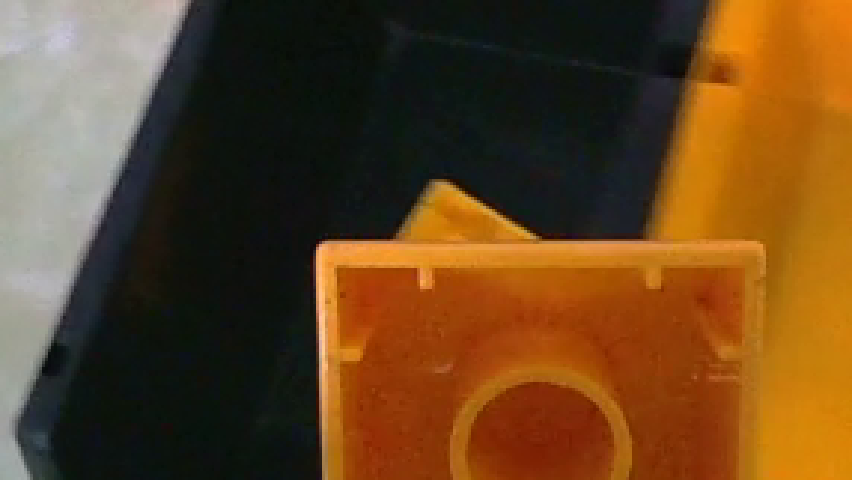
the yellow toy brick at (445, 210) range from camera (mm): 287
